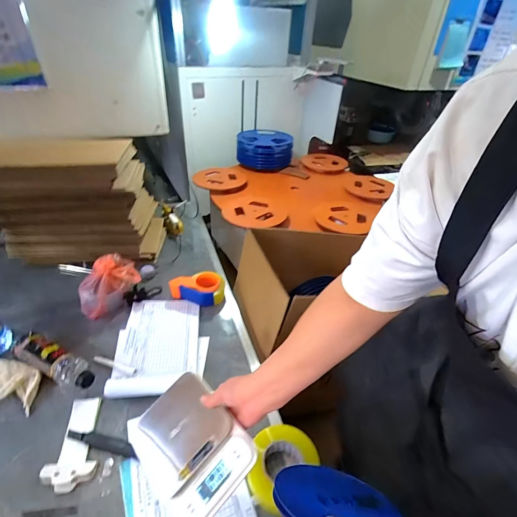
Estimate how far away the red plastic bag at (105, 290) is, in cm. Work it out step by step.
Edge pixels: (129, 259), (83, 314)
Actual size parallel to the image plane ≈ 21.4 cm
Size in the image = sqrt((129 - 83)^2 + (314 - 259)^2) = 72 px
Focal length ≈ 310 px
Distance = focal length * actual size / size in the image = 310 * 21.4 / 72 = 92.1 cm
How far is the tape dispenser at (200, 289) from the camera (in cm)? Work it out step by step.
Edge pixels: (171, 295), (225, 284)
Actual size parallel to the image plane ≈ 17.5 cm
Size in the image = sqrt((225 - 171)^2 + (295 - 284)^2) = 55 px
Distance = focal length * actual size / size in the image = 310 * 17.5 / 55 = 98.6 cm
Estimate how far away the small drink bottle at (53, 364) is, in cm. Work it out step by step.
Edge pixels: (19, 340), (91, 384)
Actual size parallel to the image plane ≈ 20.5 cm
Size in the image = sqrt((91 - 19)^2 + (384 - 340)^2) = 84 px
Distance = focal length * actual size / size in the image = 310 * 20.5 / 84 = 75.7 cm
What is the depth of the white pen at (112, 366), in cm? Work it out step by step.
Edge pixels: (93, 357), (135, 373)
Actual size parallel to the image plane ≈ 11.4 cm
Size in the image = sqrt((135 - 93)^2 + (373 - 357)^2) = 45 px
Distance = focal length * actual size / size in the image = 310 * 11.4 / 45 = 78.5 cm
